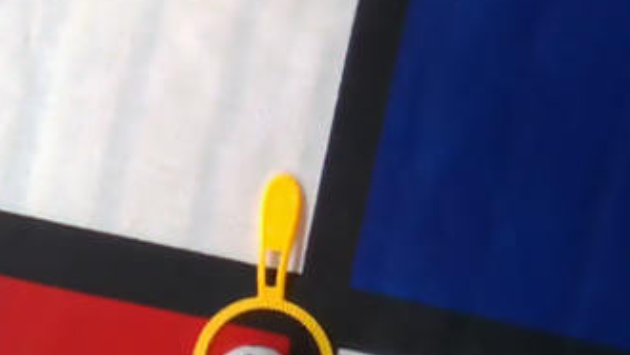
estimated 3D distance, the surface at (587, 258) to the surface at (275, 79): 0.150 m
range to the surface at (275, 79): 0.367 m
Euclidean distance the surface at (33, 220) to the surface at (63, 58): 0.070 m
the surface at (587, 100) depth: 0.351 m
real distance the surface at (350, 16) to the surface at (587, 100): 0.104 m
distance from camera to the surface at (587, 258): 0.349 m
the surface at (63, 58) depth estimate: 0.378 m
